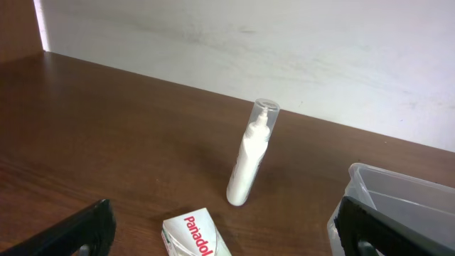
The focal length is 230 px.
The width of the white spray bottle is 0.03 meters.
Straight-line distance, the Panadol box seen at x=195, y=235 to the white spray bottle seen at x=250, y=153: 0.10 meters.
